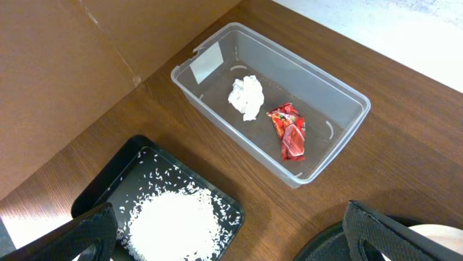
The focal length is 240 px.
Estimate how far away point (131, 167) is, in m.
0.467
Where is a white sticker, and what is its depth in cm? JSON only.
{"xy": [210, 61], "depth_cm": 50.8}
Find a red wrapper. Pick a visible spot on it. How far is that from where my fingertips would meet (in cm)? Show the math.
Where the fingertips would meet: at (230, 214), depth ~ 9.5 cm
Red wrapper: at (288, 120), depth ~ 44.1 cm
Forward = object depth - fingertip depth = 44.1 - 9.5 = 34.6 cm
Right of the fingertips ~ 10.5 cm
Down from the fingertips ~ -5.3 cm
Distance = sqrt(forward**2 + right**2 + down**2) = sqrt(34.6**2 + 10.5**2 + (-5.3)**2) = 36.5 cm
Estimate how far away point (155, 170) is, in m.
0.459
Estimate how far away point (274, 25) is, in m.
0.606
